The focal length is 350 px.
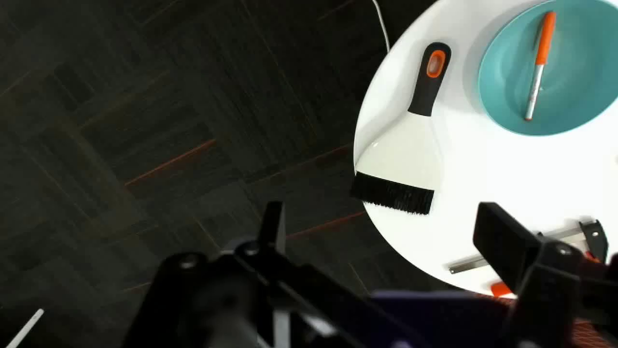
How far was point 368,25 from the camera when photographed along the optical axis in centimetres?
118.1

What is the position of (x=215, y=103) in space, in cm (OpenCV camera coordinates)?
(-38.9, -28.9, 142.8)

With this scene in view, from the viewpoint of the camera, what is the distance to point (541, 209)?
0.59 m

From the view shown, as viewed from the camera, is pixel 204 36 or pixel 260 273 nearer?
pixel 260 273

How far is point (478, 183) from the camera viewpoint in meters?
0.59

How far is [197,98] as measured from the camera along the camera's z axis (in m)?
1.43

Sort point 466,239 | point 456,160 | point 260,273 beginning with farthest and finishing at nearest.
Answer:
point 466,239
point 456,160
point 260,273

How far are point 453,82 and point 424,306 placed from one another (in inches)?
19.49

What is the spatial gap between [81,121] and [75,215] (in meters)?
0.61

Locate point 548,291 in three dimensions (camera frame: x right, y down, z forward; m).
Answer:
(0.059, 0.029, 0.088)

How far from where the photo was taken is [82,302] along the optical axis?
7.526ft

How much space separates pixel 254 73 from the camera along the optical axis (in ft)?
4.37

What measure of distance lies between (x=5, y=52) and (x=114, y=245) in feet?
3.42

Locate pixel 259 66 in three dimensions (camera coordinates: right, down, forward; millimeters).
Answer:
(-197, -404, 1319)

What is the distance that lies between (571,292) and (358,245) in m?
1.59

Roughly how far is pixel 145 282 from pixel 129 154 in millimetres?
856

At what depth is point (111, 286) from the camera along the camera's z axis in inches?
84.62

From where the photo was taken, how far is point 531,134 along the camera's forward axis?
0.47 meters

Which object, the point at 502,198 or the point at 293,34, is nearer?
the point at 502,198

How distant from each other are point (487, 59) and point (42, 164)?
2040mm

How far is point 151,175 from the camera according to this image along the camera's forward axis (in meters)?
1.67

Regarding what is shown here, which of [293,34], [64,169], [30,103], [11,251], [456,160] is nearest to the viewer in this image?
[456,160]

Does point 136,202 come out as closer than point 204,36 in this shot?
No
